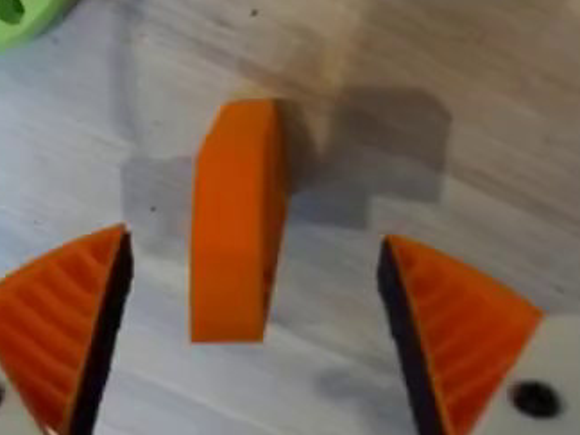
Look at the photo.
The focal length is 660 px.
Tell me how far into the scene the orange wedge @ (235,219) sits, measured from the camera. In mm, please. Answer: about 177 millimeters
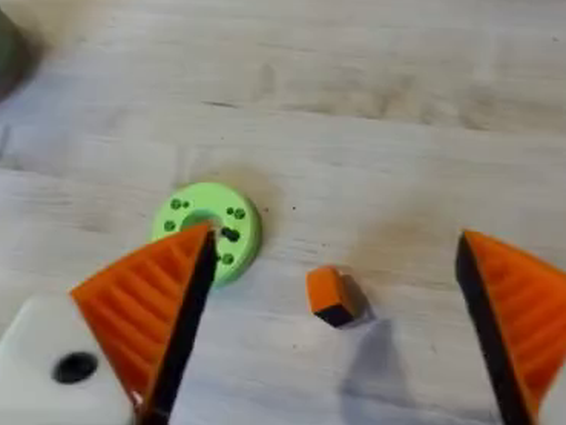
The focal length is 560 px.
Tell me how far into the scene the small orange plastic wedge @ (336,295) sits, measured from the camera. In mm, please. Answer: about 357 millimeters
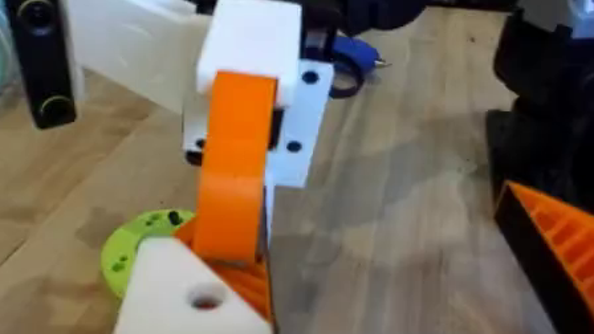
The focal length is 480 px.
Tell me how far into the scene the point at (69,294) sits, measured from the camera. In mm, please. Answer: about 349 millimeters
